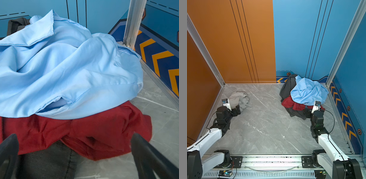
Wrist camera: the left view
### In the tool frame, what is the left/right and up/down move toward the dark charcoal garment at column 47, row 160?
A) 0.044 metres right, then 0.122 metres down
B) 0.044 metres left, then 0.122 metres up
C) 0.044 metres left, then 0.122 metres down
D) 0.044 metres right, then 0.122 metres up
C)

### Tell me the sideways distance I'd have to cover to line up with the matte dark red garment at column 38, row 130.
A) 0.064 metres right
B) 0.064 metres left
B)

### how far is the dark charcoal garment at column 47, row 160 in front of gripper along the direction its pointing
A) 0.183 metres
B) 0.119 metres
C) 0.050 metres
D) 0.077 metres
C)

### How far is the matte dark red garment at column 38, row 130 in front of your fingers, counting only the gripper's forward direction?
A) 0.084 metres
B) 0.009 metres
C) 0.018 metres
D) 0.039 metres
A)

